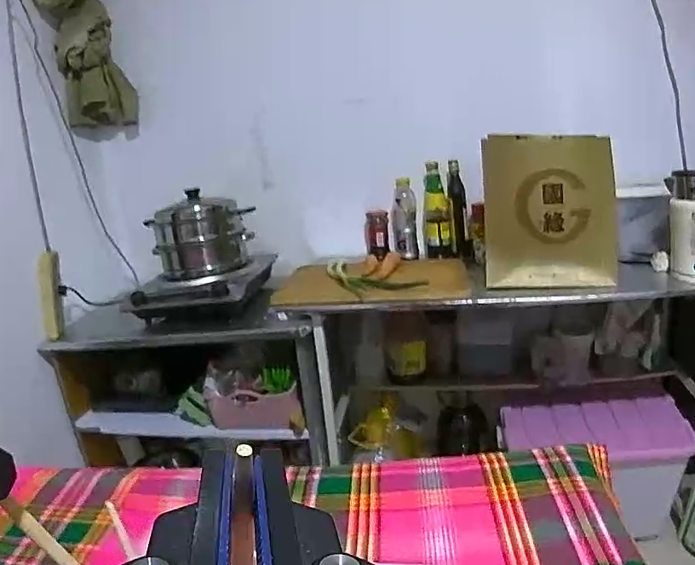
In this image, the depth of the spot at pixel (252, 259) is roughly 1.42 metres.
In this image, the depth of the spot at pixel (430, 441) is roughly 1.54 metres.
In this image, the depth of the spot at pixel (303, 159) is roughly 1.50 metres.
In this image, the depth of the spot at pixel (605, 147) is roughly 0.96 metres.
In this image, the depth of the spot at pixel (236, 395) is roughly 1.19 metres.
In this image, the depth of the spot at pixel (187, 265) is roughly 1.28 metres.
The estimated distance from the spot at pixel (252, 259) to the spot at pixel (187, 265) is 0.20 metres.
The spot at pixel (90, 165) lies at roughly 1.47 metres from the camera.
